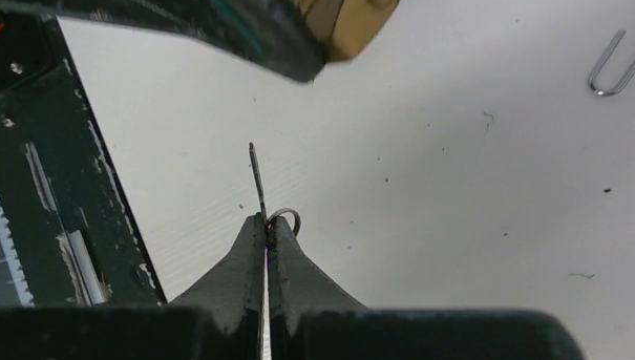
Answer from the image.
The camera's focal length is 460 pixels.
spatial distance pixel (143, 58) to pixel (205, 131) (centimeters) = 9.6
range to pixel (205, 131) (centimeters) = 39.5
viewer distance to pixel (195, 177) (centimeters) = 39.1
